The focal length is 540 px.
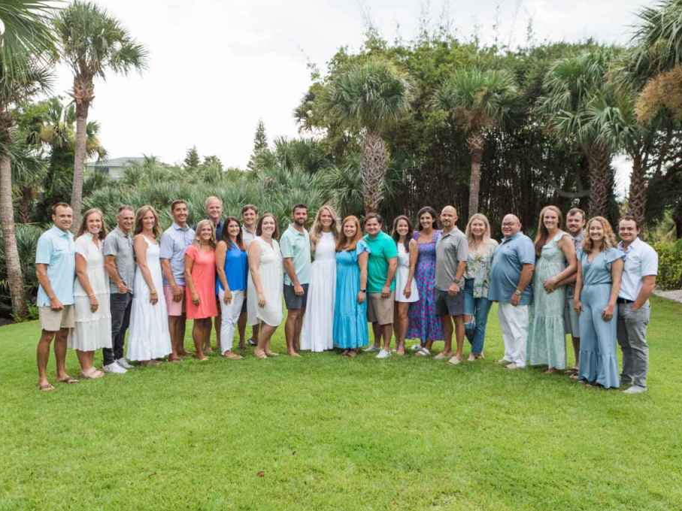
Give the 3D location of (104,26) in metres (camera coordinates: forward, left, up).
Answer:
(14.48, 6.34, 6.13)

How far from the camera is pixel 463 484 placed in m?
3.30

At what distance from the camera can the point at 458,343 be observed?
6.27 m

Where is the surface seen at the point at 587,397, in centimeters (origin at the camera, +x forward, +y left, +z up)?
(497, -225, -129)

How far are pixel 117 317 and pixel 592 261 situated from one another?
487cm

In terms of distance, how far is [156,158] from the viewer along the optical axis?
97.3 feet

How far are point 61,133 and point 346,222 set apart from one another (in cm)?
1844

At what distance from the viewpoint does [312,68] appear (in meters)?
24.5

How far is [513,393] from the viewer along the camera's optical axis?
505 centimetres

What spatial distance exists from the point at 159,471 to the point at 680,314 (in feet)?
33.5

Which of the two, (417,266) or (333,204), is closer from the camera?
(417,266)

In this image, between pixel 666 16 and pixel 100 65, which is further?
pixel 100 65

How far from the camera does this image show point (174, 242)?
6.18 meters

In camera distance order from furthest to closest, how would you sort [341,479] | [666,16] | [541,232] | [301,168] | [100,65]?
[301,168] → [100,65] → [666,16] → [541,232] → [341,479]

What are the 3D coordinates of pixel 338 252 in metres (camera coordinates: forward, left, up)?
(6.49, 0.03, 0.04)

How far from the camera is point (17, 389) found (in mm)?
5245

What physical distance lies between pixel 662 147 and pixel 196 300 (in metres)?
17.3

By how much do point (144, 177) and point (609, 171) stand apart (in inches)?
612

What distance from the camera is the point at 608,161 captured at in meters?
15.8

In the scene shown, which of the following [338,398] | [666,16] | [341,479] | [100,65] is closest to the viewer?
[341,479]

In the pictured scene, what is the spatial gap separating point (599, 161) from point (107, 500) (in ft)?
52.2

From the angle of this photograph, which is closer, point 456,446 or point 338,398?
point 456,446

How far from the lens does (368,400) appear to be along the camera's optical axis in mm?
4760
